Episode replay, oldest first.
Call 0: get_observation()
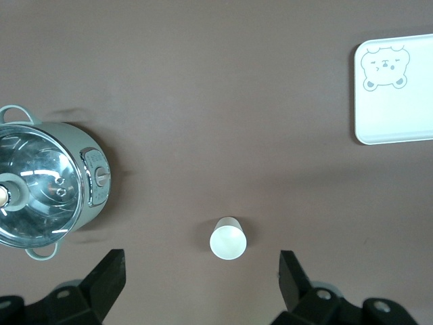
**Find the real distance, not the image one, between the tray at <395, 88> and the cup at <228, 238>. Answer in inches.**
Roughly 19.2 inches.

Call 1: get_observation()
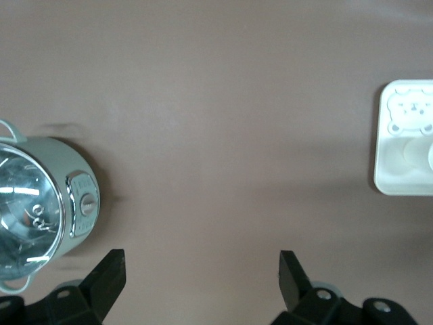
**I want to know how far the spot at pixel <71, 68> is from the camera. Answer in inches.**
The depth is 21.0 inches.

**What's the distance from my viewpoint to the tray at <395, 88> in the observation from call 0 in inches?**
The camera is 22.4 inches from the tray at <395, 88> in the observation from call 0.

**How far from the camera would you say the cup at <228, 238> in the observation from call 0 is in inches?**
Looks like 21.6 inches.

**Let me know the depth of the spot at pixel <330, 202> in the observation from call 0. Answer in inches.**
Estimated at 24.2 inches.

